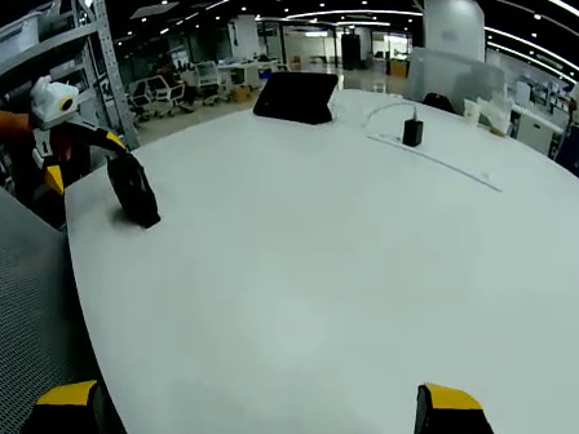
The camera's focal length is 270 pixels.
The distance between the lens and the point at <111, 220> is 345 millimetres.
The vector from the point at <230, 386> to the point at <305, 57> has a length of 6132 millimetres.
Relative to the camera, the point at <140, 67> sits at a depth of 4284 millimetres.
